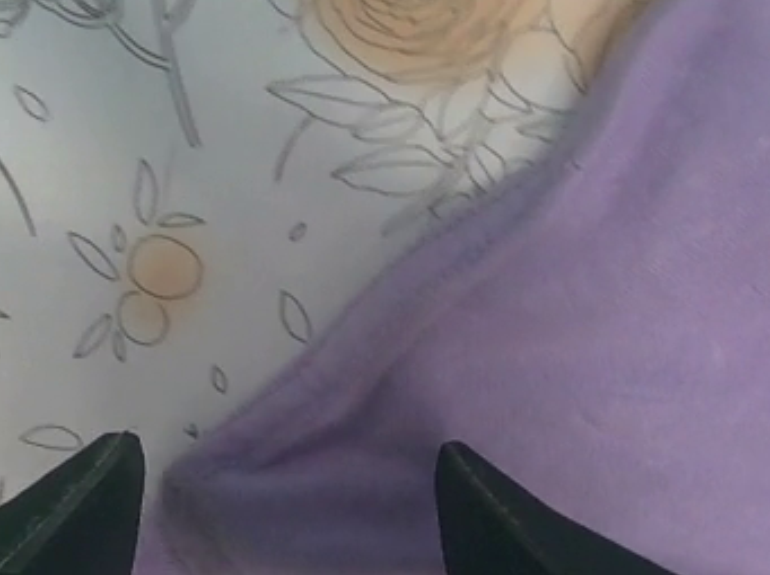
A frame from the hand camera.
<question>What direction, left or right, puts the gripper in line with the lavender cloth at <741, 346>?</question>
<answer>right</answer>
